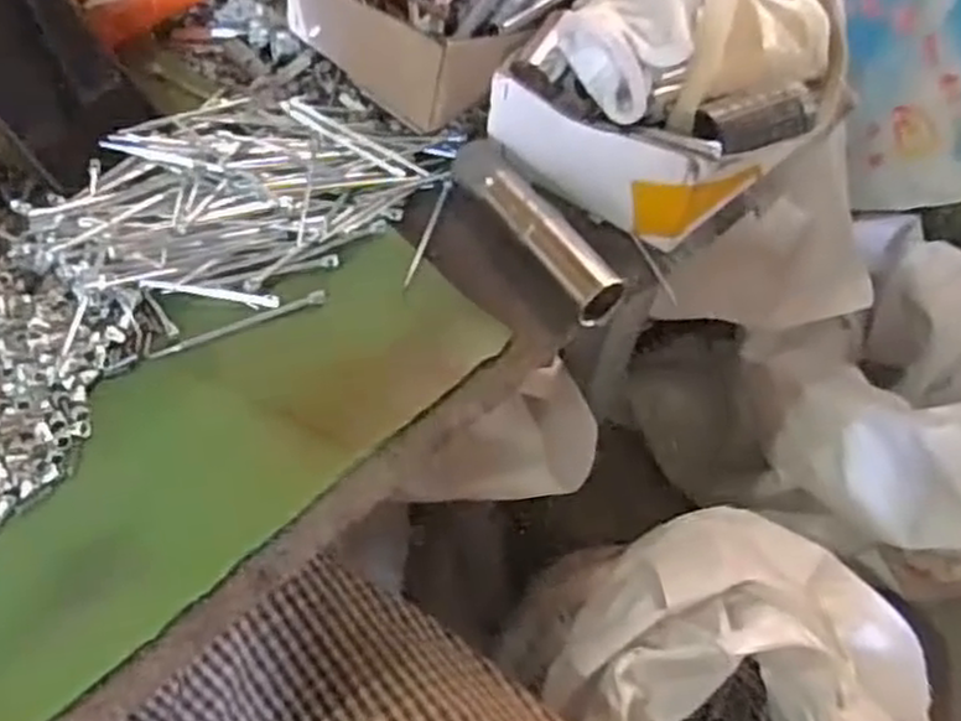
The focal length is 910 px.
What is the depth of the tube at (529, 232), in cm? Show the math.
Edge pixels: (463, 146), (611, 313)
True size ~ 11.9 cm
Size in the image = sqrt((611 - 463)**2 + (313 - 146)**2) = 223 px
Depth = focal length * true size / size in the image = 910 * 11.9 / 223 = 48.6 cm
